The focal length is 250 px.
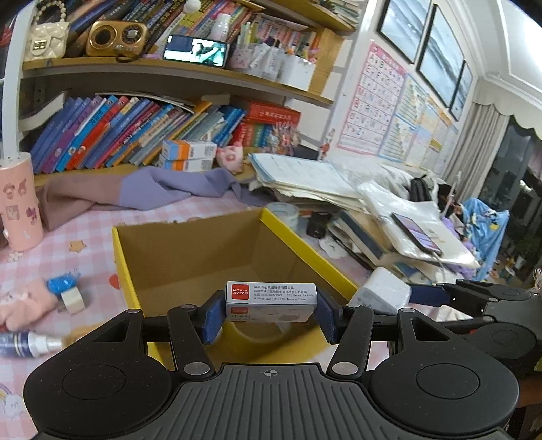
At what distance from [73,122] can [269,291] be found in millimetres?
631

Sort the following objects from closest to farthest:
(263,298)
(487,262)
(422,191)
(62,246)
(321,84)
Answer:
(263,298) < (62,246) < (321,84) < (422,191) < (487,262)

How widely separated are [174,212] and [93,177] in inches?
8.43

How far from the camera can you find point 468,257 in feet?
1.681

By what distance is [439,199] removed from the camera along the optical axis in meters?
2.128

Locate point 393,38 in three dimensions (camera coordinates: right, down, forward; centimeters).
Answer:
(71.1, -114.7, 102.3)

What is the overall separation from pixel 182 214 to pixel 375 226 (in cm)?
45.4

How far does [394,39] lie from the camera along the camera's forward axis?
40.40 inches

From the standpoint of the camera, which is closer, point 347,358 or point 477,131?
point 347,358

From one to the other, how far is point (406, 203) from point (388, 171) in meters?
0.954

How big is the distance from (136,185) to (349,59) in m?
0.748

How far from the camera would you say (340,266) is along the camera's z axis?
0.539 meters

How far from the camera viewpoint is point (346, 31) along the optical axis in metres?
0.623

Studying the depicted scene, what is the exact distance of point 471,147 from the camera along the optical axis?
2.533 m

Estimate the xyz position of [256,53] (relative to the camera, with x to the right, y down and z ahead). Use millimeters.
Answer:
(-40, -448, 511)

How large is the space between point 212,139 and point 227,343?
580 mm

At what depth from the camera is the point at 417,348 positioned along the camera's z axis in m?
0.063

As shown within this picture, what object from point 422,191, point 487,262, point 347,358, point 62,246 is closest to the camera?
point 347,358

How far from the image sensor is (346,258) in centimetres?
57.0

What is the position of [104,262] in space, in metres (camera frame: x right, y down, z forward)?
(-0.278, 0.048, 0.351)

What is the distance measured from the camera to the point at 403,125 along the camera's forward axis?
63.19 inches

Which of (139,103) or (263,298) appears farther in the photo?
(139,103)
